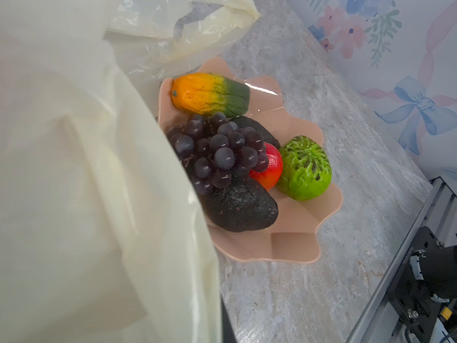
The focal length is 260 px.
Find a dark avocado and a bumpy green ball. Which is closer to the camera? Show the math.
Dark avocado: pixel (240, 208), depth ≈ 26.1 cm
Bumpy green ball: pixel (308, 174), depth ≈ 29.9 cm
Compare the depths: 26.1 < 29.9
Closer: dark avocado
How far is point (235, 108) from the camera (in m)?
0.328
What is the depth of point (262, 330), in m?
0.275
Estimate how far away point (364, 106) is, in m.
0.614
